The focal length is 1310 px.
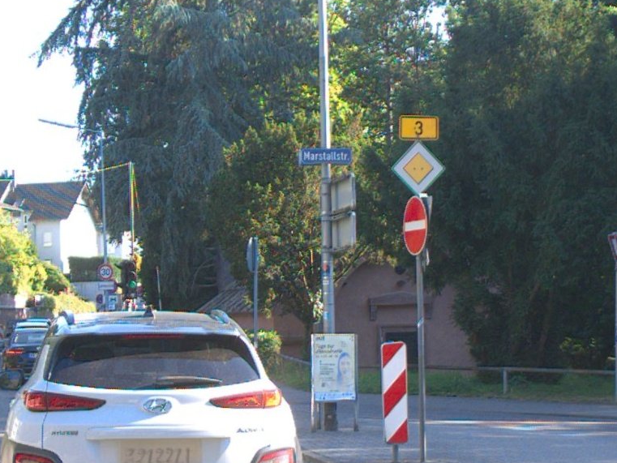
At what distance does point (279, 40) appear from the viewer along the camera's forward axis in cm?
5920

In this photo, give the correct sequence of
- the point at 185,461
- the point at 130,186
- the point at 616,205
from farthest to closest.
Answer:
the point at 130,186
the point at 616,205
the point at 185,461

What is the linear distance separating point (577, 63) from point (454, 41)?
292cm

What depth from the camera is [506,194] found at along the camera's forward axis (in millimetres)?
28081

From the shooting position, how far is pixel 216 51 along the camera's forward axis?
168 feet

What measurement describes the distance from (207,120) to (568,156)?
87.1 feet

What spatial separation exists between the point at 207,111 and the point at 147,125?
563 cm

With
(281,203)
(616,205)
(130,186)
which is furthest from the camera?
(130,186)

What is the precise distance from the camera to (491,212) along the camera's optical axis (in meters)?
27.8

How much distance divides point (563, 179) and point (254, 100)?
30.9m

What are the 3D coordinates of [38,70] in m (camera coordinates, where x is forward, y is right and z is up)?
(58.86, -12.17, 6.88)

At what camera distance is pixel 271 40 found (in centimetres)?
5842

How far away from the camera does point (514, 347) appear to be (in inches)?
1164

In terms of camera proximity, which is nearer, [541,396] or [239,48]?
[541,396]

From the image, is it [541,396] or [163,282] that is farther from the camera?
[163,282]

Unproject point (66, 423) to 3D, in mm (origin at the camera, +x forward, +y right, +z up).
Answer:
(6846, -1284, -968)

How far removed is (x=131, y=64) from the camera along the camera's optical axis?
55389mm

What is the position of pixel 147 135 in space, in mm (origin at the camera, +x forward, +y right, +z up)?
(55992, -6872, 3880)

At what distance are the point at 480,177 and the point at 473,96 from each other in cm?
208

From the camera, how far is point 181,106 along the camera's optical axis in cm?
5381

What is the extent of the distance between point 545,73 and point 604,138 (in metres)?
1.82

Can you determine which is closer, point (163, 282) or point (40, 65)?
point (163, 282)

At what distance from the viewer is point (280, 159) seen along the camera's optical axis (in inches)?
1390
